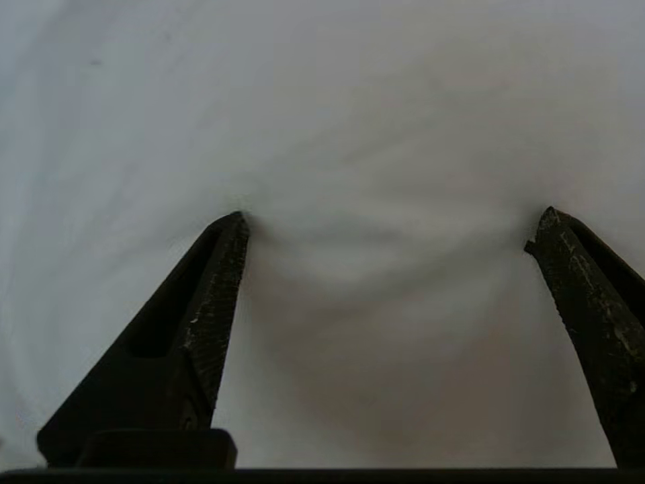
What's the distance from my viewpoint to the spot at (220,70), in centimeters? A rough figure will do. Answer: 14
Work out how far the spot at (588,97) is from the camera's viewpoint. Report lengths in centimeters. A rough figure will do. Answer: 11
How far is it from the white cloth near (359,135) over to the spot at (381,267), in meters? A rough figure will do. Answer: 0.04
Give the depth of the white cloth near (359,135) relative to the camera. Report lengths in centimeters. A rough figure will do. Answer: 13
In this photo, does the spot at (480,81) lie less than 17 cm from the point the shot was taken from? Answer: Yep.
